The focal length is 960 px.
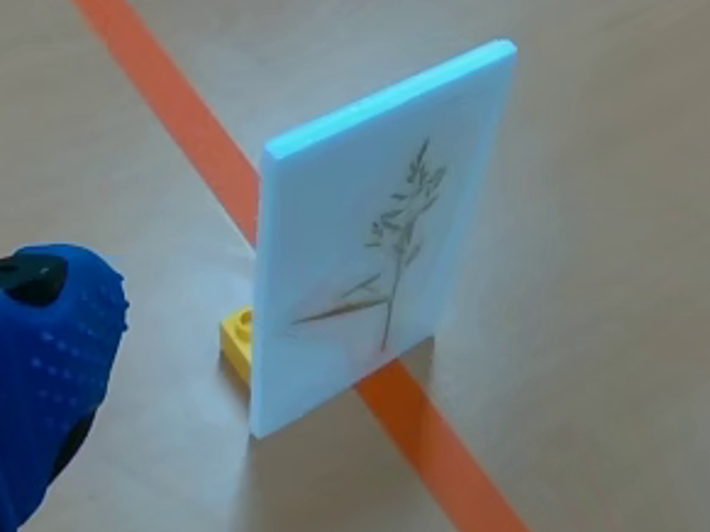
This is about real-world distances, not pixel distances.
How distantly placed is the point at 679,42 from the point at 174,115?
232 millimetres

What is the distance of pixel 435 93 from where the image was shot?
0.231 m

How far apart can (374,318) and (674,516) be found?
124mm

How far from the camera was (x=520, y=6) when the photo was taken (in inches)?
17.15

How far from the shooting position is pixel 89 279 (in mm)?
103

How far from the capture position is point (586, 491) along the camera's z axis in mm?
322

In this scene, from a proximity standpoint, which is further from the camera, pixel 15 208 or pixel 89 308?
pixel 15 208

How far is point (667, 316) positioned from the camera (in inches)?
14.17

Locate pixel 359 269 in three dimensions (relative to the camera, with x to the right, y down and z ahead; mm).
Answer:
(2, 1, 275)

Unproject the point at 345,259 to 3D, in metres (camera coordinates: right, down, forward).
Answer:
(-0.002, -0.002, 0.265)

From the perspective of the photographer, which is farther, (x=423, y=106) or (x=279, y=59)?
(x=279, y=59)

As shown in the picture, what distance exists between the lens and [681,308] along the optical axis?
362mm

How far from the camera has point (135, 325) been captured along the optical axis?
0.340 m

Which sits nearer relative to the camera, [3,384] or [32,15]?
[3,384]

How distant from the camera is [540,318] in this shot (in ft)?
1.163

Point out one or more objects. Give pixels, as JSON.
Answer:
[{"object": "small yellow block", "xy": [240, 340]}]

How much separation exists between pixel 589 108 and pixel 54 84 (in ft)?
0.725

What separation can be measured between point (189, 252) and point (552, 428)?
0.145m
